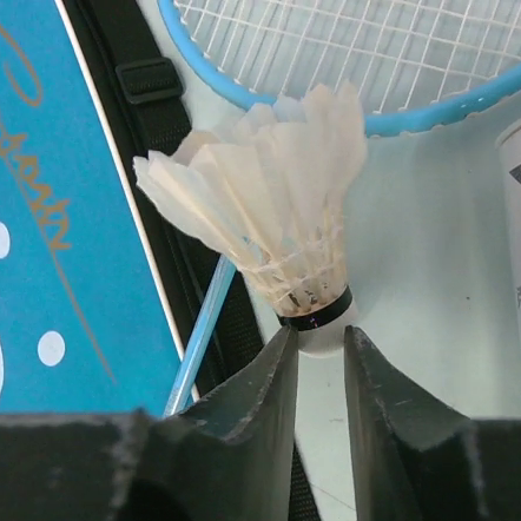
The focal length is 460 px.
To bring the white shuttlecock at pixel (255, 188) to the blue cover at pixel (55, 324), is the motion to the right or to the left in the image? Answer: Left.
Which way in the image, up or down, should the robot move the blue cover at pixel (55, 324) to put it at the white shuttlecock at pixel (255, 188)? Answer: Up.
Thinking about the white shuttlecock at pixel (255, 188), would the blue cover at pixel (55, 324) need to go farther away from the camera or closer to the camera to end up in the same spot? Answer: Closer.
